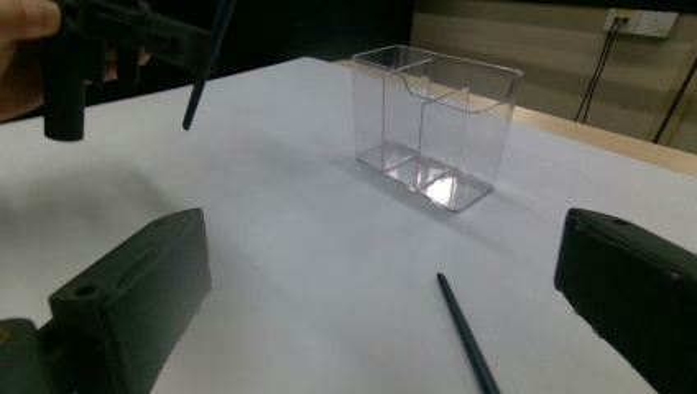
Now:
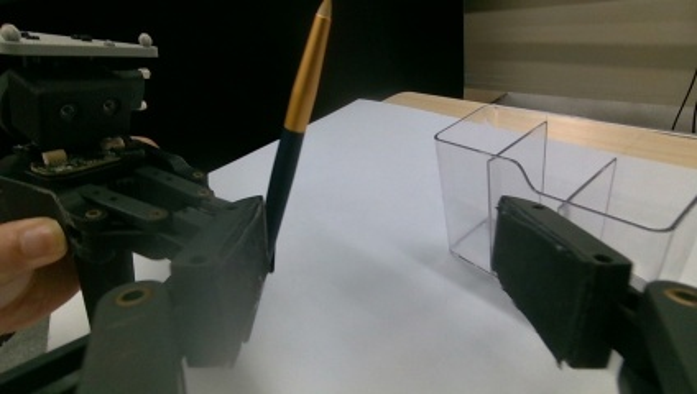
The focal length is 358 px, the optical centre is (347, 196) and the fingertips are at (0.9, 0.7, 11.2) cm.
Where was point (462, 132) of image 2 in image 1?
[373, 59]
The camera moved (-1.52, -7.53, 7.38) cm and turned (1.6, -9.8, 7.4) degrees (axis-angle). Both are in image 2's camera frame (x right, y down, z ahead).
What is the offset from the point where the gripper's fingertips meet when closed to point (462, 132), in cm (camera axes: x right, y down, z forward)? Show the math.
In image 1: (373, 59)
Lens distortion: small
Without the rotation = (373, 59) rotated by (-1.6, 9.8, -7.4) degrees = (417, 61)
Disparity in y = 61 - 132 = -71 px
Pixels from centre = 61 - 196 = -135 px
Depth = (focal length · move down - pixels from centre · move ahead) / disparity = (358 · (-7.53) - (-135) · 7.38) / (-71) = (-2695.74 - (-996.3)) / (-71) = -1699.44 / (-71) = 23.9 cm
Right of the camera = (x - centre x) · depth / focal length = (462 - 347) · 23.9 / 358 = 7.7 cm
Down from the camera = (y - centre y) · depth / focal length = (132 - 196) · 23.9 / 358 = -4.3 cm
From the fingertips = (right, down, depth) - fingertips = (7.7, -4.3, 23.9) - (0.9, 0.7, 11.2) = (6.8, -5.0, 12.7) cm
Between the fingers? no
